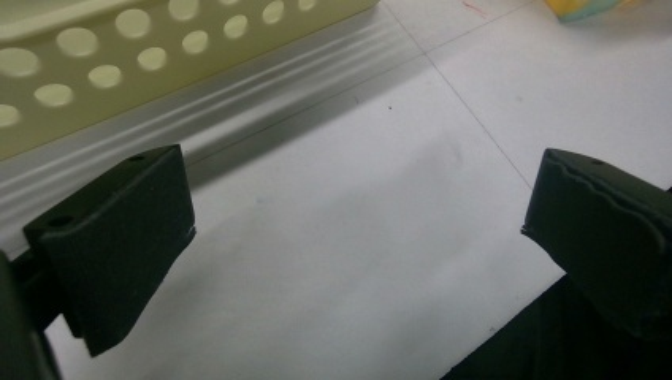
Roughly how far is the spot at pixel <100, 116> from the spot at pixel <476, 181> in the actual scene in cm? 14.4 centimeters
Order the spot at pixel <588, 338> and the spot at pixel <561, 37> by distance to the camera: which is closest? the spot at pixel <588, 338>
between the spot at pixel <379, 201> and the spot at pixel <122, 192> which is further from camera the spot at pixel <379, 201>
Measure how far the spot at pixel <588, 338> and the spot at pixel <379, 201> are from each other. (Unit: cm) 8.9 centimeters
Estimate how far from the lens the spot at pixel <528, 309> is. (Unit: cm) 12.4 centimeters
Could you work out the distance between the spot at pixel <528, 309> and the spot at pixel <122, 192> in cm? 13.3 centimeters
